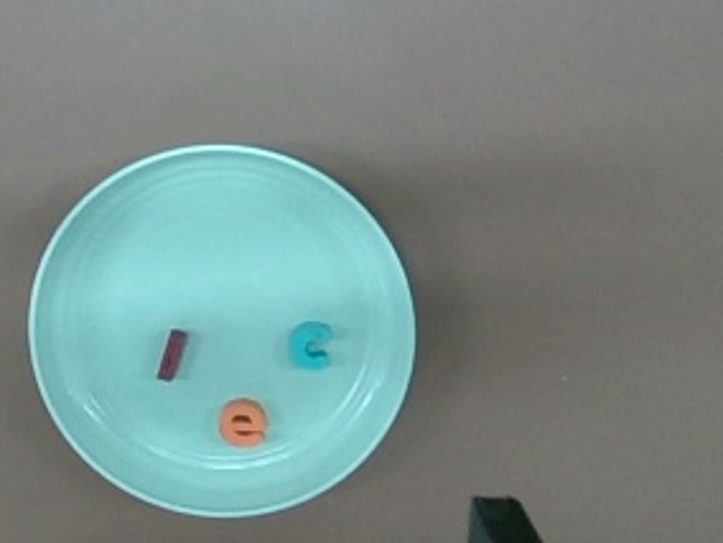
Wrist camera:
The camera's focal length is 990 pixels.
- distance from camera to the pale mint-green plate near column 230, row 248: 52 centimeters
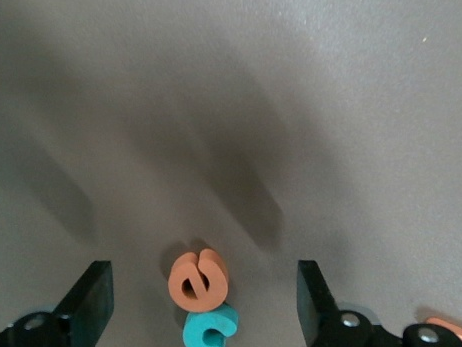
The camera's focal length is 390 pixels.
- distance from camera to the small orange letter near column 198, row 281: 16 centimeters
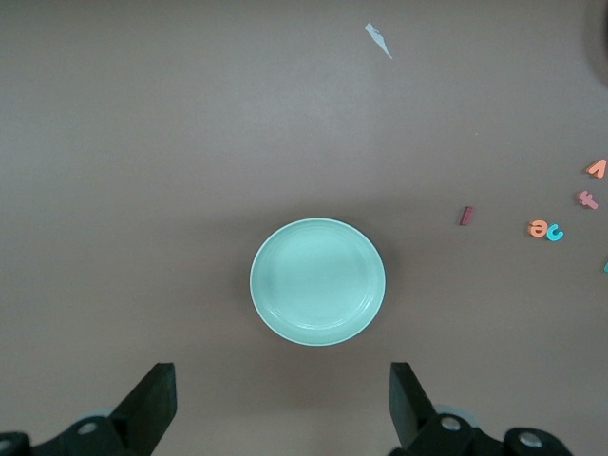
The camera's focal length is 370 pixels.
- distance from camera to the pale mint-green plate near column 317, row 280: 56 centimeters
